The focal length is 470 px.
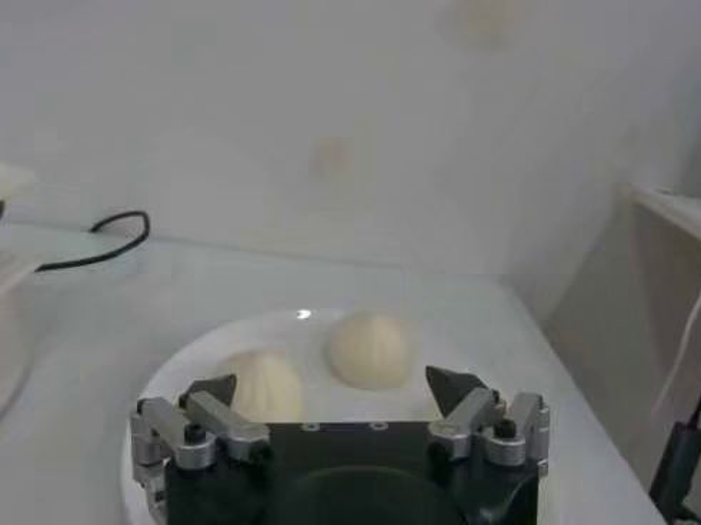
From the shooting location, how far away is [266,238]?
642 mm

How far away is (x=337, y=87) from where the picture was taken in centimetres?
56.7

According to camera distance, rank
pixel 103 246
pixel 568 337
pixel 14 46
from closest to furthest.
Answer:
1. pixel 14 46
2. pixel 103 246
3. pixel 568 337

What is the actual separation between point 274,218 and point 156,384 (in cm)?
30.4

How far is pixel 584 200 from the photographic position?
0.645m

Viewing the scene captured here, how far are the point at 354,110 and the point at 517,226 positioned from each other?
27.0 cm

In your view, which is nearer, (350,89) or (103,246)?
(350,89)

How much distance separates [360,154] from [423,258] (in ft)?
0.564

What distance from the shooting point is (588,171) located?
629 mm

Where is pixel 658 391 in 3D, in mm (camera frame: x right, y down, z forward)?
(492, 207, 786)

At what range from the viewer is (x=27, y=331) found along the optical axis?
1.429ft

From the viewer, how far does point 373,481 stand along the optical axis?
0.133m

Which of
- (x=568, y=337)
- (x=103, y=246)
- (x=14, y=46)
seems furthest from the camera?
(x=568, y=337)

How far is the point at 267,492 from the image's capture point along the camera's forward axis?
0.425ft

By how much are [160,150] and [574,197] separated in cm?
54.2

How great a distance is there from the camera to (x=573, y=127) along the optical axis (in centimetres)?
60.3

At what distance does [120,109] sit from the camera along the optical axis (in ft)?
1.842

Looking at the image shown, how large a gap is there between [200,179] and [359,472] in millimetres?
535

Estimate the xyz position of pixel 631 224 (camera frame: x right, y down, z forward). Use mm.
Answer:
(376, -51, 662)

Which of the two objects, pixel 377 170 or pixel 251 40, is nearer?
pixel 251 40

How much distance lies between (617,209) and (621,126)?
0.109 meters

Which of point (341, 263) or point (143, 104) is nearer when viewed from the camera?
point (143, 104)

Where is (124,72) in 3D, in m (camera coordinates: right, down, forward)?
(-0.271, -0.228, 0.544)
